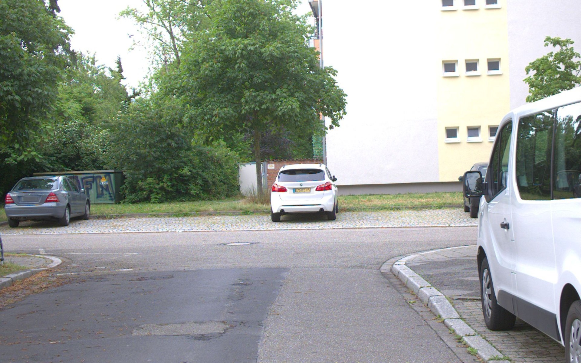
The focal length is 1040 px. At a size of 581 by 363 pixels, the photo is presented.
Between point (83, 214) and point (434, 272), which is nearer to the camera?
point (434, 272)

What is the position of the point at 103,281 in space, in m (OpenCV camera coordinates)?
(-2.64, 1.48, 14.82)

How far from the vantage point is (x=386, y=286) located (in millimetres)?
13485

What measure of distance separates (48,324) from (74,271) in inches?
230

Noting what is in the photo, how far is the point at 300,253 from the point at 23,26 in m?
16.1

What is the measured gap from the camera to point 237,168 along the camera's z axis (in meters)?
43.5

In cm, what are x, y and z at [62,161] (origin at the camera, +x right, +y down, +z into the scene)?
(-952, -70, 4372)

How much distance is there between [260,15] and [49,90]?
7.08m

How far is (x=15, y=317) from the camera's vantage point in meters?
11.6

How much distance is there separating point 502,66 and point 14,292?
107ft

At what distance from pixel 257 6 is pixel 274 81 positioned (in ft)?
8.16

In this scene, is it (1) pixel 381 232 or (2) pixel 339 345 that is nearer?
(2) pixel 339 345

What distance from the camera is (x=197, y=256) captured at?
18.4 meters

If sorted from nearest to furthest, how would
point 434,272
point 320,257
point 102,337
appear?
point 102,337 → point 434,272 → point 320,257

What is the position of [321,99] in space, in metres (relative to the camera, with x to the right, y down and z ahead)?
(1.12, -2.62, 34.85)

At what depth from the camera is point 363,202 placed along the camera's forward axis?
36.8 meters

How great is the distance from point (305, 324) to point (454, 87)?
34378 mm

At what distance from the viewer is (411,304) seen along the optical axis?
38.2 ft

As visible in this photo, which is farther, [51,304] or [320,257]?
[320,257]

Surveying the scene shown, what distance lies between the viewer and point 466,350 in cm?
877

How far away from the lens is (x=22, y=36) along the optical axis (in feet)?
101

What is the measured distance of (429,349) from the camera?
8.82 metres

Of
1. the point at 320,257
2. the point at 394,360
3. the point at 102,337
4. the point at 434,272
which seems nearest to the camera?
the point at 394,360
